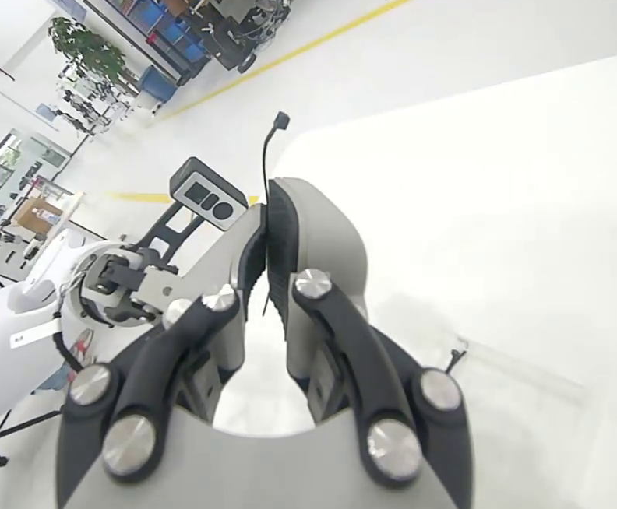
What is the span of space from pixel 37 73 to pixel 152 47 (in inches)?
101.00

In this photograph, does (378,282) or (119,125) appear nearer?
(378,282)

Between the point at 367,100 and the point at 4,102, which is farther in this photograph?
the point at 4,102

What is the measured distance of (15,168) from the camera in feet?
17.042

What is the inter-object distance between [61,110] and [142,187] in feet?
12.085

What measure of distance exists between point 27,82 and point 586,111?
7.542m

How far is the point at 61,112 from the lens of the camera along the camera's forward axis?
5.301m

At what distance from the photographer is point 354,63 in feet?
6.697

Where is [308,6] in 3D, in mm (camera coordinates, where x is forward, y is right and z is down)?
(3052, 6, -2422)

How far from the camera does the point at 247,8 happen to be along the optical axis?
340.4 cm

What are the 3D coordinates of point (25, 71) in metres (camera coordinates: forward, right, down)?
(4.988, -4.893, -3.150)

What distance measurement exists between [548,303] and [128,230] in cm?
339.5

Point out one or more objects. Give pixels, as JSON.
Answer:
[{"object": "zip tie", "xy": [281, 121]}]

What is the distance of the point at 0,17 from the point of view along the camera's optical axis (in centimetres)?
460.3

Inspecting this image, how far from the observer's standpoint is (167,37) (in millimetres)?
4226

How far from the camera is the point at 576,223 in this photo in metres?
0.304

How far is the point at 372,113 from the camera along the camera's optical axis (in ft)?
5.574

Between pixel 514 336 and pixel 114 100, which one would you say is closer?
pixel 514 336
